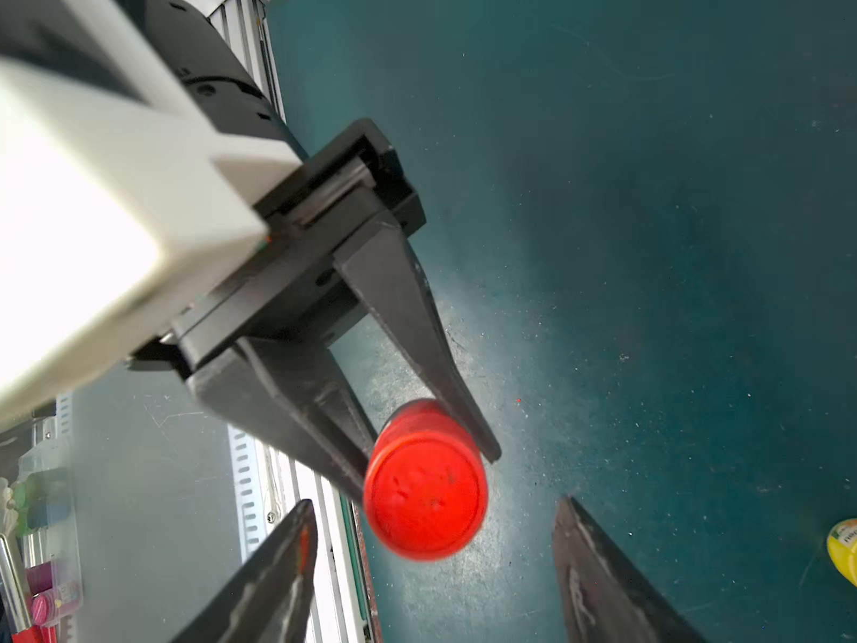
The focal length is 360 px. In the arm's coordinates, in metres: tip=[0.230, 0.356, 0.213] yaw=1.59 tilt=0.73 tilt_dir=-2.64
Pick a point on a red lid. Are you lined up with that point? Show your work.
Red lid: at (424, 495)
Where the gripper would land if lowered vertically: (428, 520)
Error right in the image ~ 0.003 m
Error up in the image ~ 0.008 m
Image right, in the arm's axes = (cos(yaw), sin(yaw)) = (cos(1.59), sin(1.59)) = (-0.019, 1.000)
Image up, in the arm's axes = (-sin(yaw), cos(yaw)) = (-1.000, -0.019)
Move = error right * image right + error up * image up = 0.003 * (-0.019, 1.000) + 0.008 * (-1.000, -0.019) = (-0.008, 0.003) m
Goal = tip + move = (0.230, 0.356) + (-0.008, 0.003) = (0.222, 0.359) m
Length of the move = sqrt((-0.008)**2 + 0.003**2) = 0.009 m
Lined up (within 0.02 m)? 0.009 < 0.02, so yes
